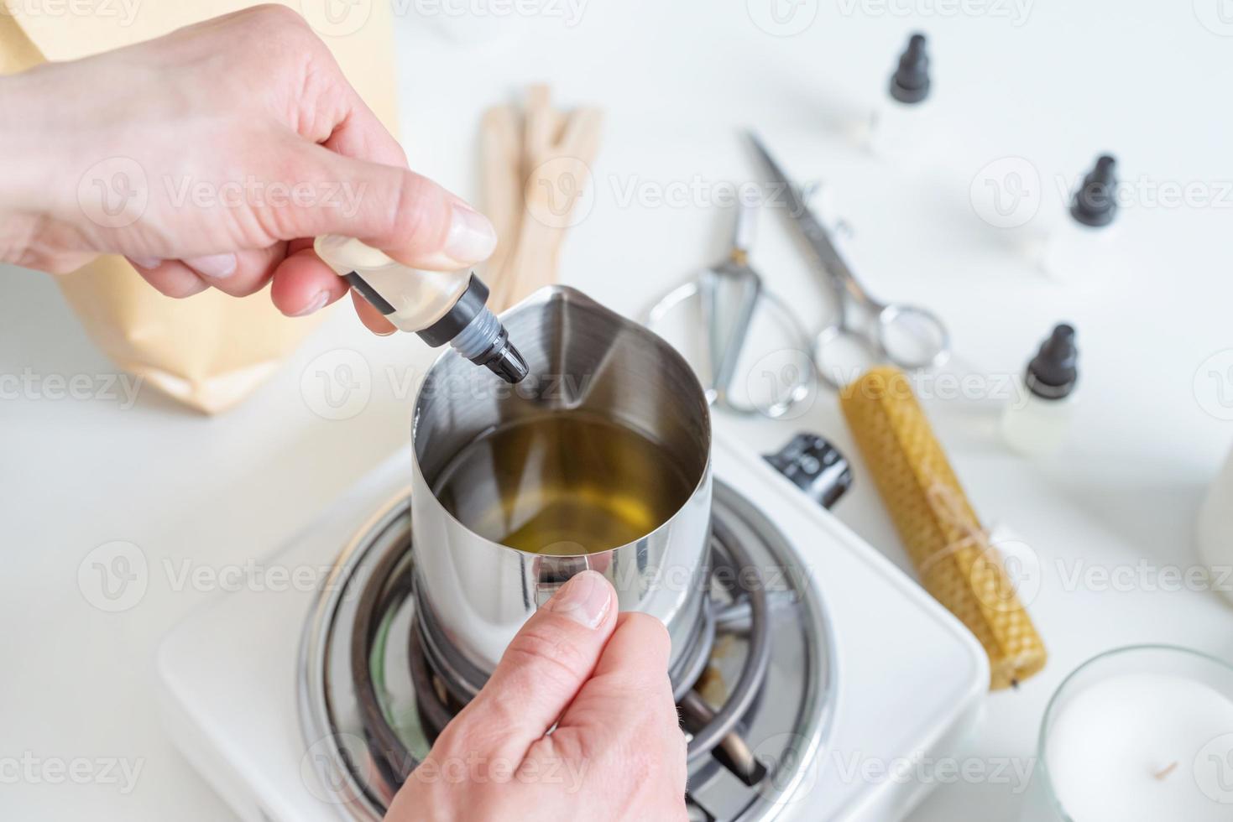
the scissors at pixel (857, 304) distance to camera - 73.7 cm
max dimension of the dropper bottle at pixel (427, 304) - 7.4 cm
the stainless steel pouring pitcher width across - 9.7 cm
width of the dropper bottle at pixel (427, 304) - 2.1 cm
